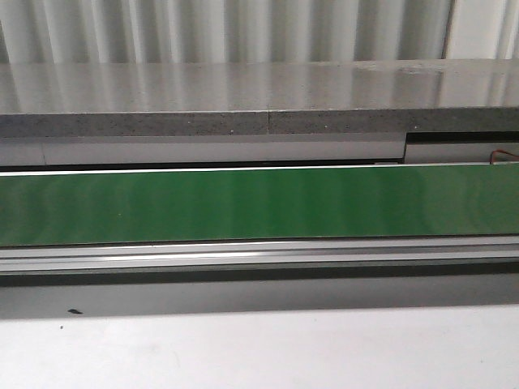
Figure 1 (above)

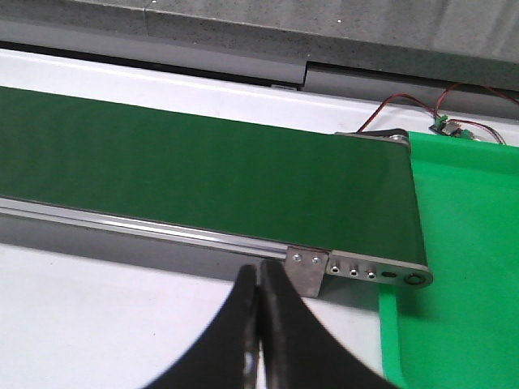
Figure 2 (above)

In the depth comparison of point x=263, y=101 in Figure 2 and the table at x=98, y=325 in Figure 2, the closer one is the table at x=98, y=325 in Figure 2.
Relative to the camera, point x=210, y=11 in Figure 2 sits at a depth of 50.1 centimetres.
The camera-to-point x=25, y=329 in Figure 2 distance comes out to 33.6 centimetres.
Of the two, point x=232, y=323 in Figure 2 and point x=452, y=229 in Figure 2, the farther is point x=452, y=229 in Figure 2.
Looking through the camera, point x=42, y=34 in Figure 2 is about 56.4 centimetres away.
